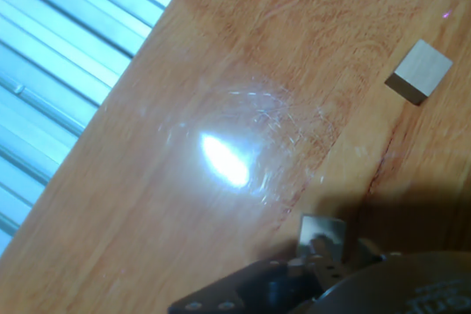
<question>Camera's view: is rightward or leftward the way to push the small pale block near (x=415, y=79) so it ends up touching the bright glare?</question>
<answer>Leftward</answer>
<question>Would lifting the small pale block near (x=415, y=79) straight up in the picture leave it on the left side of the image?</question>
<answer>No</answer>
<question>Ranked by vertical place in the image, with rank 1 nearest the top edge, which of the bright glare or the small pale block near (x=415, y=79) has the higher-numbered rank?</question>
<answer>The bright glare</answer>
